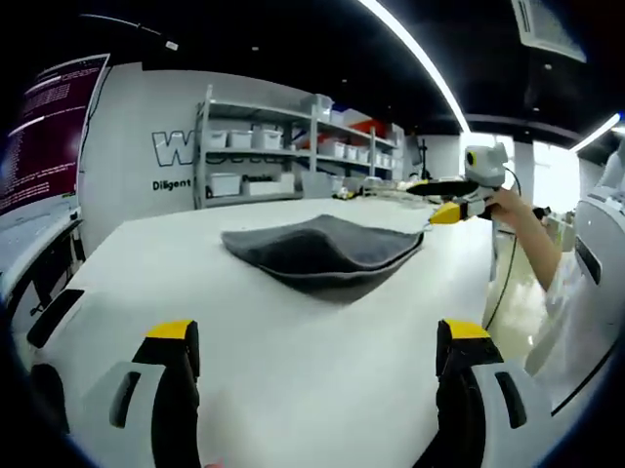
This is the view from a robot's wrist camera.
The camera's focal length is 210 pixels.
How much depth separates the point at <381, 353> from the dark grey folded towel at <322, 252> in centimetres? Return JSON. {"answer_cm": 11.3}
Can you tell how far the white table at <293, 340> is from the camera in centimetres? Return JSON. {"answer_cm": 17.7}
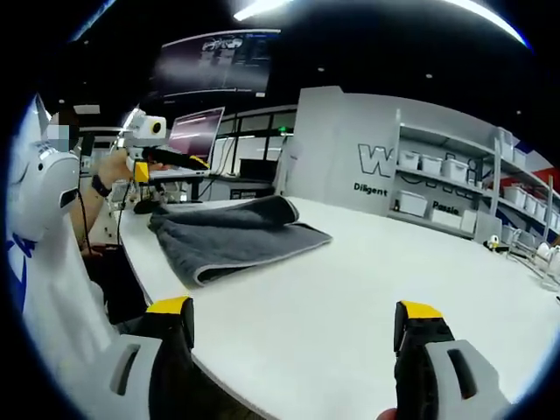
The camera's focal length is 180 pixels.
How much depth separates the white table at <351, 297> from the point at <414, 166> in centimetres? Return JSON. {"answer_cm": 166.2}
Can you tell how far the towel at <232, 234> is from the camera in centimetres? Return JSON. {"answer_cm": 37.4}
